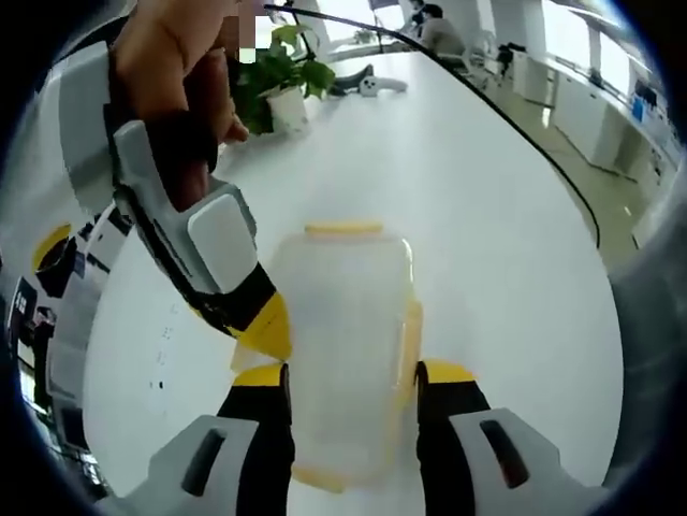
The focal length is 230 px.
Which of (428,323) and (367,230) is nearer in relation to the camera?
(428,323)

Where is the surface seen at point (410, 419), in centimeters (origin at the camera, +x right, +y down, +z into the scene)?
(4.9, 12.9, 14.5)

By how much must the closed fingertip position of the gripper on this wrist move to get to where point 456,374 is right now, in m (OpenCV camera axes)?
(0.049, -0.001, -0.043)

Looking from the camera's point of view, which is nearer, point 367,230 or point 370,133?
point 367,230

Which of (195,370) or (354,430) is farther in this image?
(195,370)

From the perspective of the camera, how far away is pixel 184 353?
0.736 ft

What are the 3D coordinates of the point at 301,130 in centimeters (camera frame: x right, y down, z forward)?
(-11.0, -29.2, 45.6)

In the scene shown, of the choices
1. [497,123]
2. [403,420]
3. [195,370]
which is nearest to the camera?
[403,420]

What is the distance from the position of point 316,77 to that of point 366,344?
0.539m

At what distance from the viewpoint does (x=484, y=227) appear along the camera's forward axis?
222 millimetres

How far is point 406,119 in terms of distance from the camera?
1.289ft

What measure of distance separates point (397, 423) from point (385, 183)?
0.279 metres

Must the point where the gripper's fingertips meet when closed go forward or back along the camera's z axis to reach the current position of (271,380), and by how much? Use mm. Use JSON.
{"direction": "back", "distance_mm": 39}

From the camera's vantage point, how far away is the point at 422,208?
10.13 inches

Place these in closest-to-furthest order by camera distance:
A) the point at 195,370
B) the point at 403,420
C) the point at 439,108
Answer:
the point at 403,420 < the point at 195,370 < the point at 439,108

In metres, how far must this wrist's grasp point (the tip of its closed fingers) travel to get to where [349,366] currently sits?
0.072

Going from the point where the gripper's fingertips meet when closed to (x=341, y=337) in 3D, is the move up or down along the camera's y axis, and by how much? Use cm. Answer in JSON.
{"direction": "down", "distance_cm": 2.1}

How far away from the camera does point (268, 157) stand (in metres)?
0.435

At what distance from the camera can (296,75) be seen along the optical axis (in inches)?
14.71

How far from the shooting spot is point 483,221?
226 mm

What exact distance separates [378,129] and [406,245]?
0.282 metres

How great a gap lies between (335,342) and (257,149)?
0.491 metres

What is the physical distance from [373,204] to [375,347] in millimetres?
171

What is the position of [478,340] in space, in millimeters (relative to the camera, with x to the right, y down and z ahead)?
(112, 70, 166)

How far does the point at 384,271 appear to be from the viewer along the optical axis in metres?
0.225

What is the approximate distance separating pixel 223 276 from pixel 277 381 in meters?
0.053

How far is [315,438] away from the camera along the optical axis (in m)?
0.151
